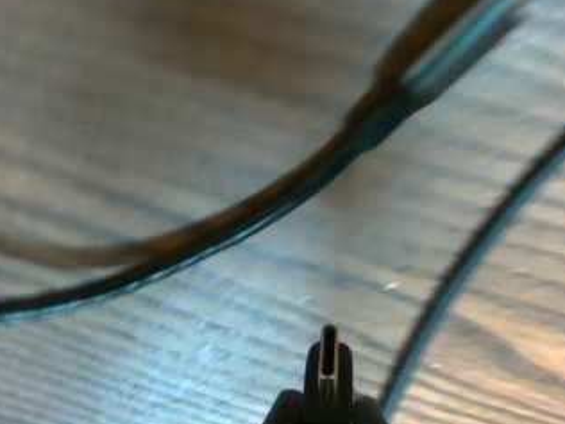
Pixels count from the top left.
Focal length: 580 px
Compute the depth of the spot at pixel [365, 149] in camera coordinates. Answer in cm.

11.7cm

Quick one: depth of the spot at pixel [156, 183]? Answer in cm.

12.1cm

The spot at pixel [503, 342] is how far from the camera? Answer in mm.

136mm

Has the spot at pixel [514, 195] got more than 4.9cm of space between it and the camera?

Yes

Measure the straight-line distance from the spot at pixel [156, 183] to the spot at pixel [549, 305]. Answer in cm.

9.3cm

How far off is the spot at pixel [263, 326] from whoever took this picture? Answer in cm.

13.5cm

